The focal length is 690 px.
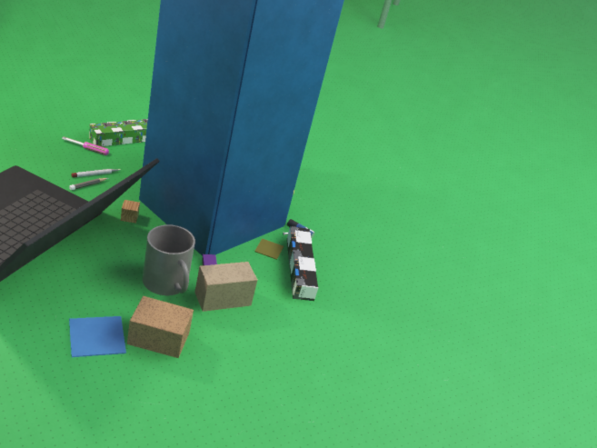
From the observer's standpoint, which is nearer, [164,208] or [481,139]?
[164,208]

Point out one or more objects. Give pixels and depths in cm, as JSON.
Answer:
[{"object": "box", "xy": [118, 133], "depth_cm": 167.6}, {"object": "pen", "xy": [94, 173], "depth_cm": 156.6}, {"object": "tile", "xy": [269, 249], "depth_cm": 149.2}]

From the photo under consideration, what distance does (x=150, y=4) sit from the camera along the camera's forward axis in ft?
8.14

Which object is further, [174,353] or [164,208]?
[164,208]

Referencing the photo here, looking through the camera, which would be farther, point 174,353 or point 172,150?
point 172,150

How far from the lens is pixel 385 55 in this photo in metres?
2.60

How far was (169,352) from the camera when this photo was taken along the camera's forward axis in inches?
46.81

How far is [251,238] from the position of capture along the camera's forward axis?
1505 mm

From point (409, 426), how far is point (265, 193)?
0.55 metres

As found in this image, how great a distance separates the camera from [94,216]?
4.692 ft

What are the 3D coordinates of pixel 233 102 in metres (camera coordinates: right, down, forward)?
(-0.113, -0.214, 1.222)

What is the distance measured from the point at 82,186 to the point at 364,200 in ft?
2.22

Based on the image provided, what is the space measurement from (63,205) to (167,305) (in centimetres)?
39.1

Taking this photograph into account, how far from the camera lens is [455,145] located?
2116 mm

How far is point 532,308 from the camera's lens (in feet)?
5.04

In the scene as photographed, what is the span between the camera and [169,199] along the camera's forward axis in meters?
1.45

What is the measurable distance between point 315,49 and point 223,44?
0.633 feet

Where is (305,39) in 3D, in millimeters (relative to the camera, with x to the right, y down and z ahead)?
(13, -336, 1262)
